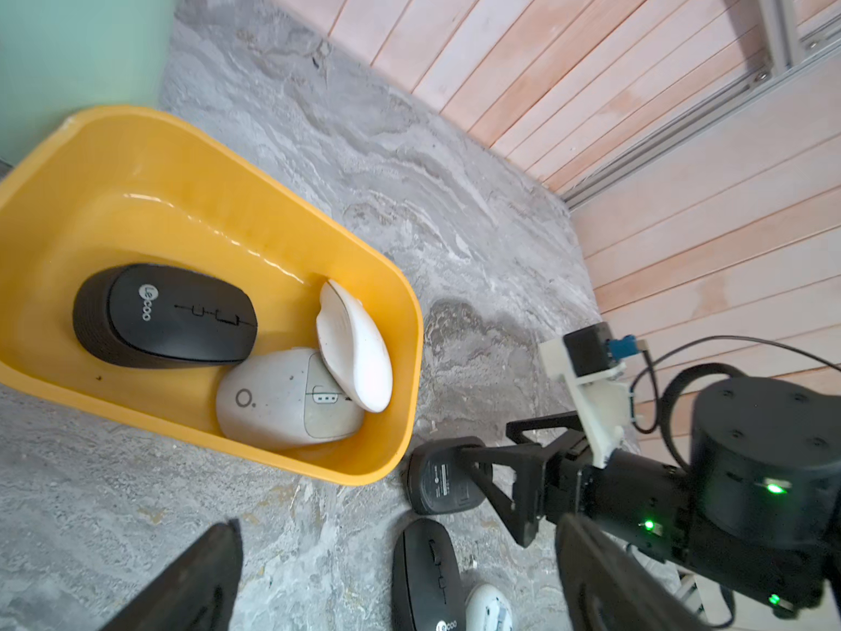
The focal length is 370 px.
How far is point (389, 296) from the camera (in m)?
0.308
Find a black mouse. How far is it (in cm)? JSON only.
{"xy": [442, 481], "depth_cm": 30.9}
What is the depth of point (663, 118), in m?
0.646
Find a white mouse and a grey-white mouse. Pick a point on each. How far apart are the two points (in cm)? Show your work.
White mouse: at (355, 347), depth ≈ 25.1 cm
Grey-white mouse: at (281, 405), depth ≈ 23.5 cm
Offset in the image plane ≈ 5.6 cm
Depth offset = 25.1 − 23.5 = 1.6 cm
Distance = √(offset in the image plane² + depth offset²) = √(5.6² + 1.6²) = 5.8 cm
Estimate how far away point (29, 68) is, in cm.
16.6
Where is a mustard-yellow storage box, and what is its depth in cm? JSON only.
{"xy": [55, 216], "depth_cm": 20.1}
